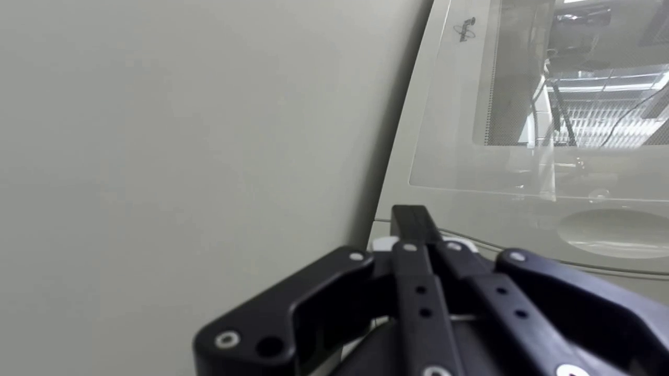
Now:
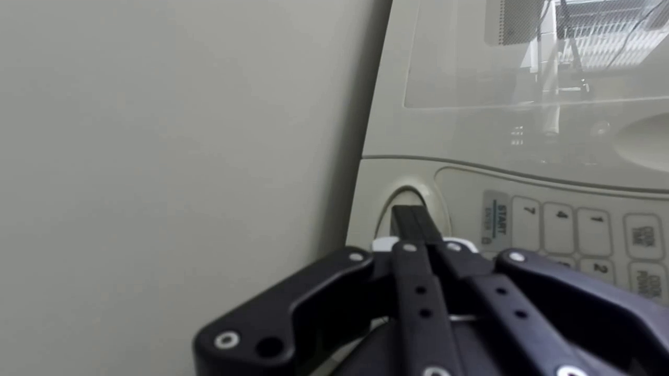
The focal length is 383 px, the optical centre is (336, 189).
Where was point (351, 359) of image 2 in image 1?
on the gripper
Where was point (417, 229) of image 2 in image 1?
on the gripper
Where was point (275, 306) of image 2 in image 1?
on the gripper
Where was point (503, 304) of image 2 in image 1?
on the gripper
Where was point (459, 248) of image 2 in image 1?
on the gripper
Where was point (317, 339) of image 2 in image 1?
on the gripper
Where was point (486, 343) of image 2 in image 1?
on the gripper
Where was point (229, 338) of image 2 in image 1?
on the gripper
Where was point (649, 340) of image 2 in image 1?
on the gripper
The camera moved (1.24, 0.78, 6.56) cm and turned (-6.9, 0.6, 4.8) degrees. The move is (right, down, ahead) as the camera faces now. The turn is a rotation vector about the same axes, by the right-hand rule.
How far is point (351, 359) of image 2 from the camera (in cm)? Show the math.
Same point in image 1: it moves with the camera, so can't triangulate
Depth by eye ≈ 8.3 cm
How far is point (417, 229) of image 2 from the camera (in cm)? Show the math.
Same point in image 1: it moves with the camera, so can't triangulate
Depth by eye ≈ 14.2 cm
